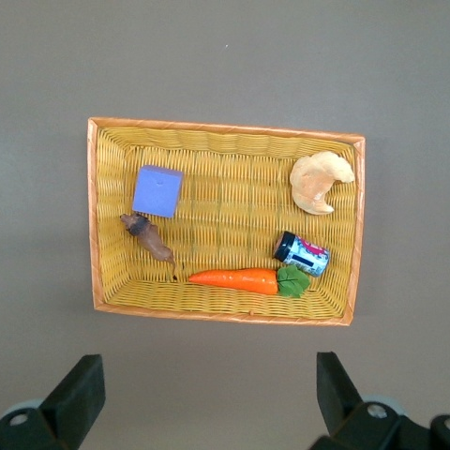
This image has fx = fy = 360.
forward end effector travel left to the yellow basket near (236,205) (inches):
16.7
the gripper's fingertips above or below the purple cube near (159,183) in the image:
below
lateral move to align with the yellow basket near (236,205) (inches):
right 0.7
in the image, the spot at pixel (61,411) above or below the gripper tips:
below
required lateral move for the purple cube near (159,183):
left
